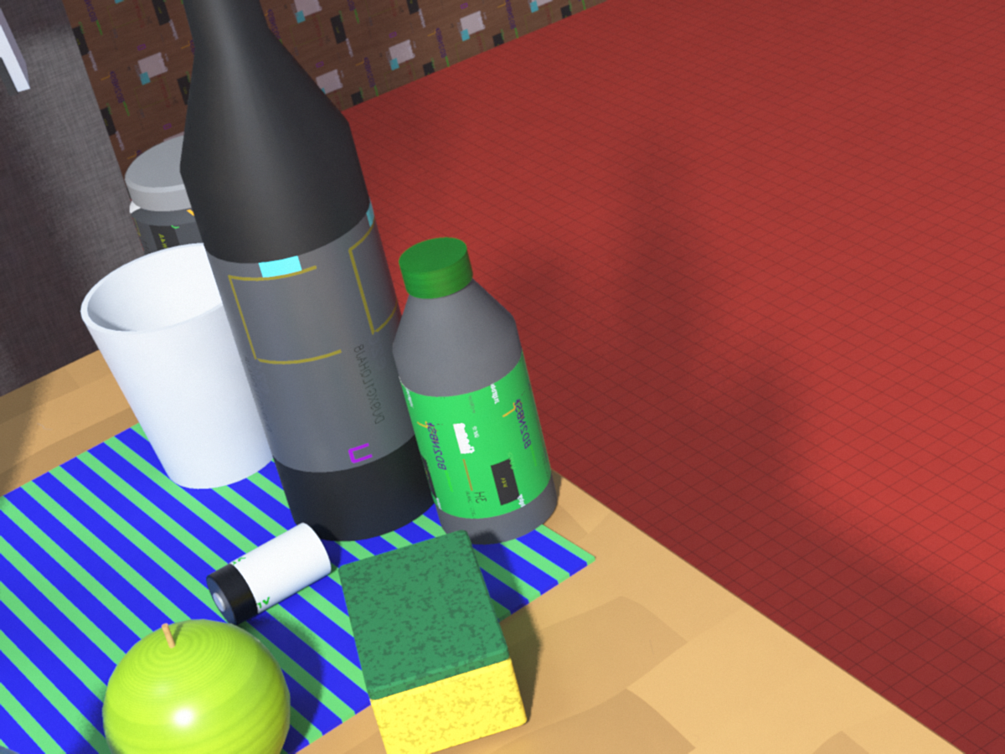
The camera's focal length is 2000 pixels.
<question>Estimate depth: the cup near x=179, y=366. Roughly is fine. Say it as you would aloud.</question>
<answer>ninety-five centimetres</answer>
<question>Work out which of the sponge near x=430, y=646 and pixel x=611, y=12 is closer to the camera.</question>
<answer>the sponge near x=430, y=646</answer>
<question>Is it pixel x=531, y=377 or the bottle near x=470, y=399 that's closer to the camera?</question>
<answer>the bottle near x=470, y=399</answer>
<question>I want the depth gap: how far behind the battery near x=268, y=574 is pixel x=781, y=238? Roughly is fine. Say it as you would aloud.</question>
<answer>two hundred eight centimetres</answer>
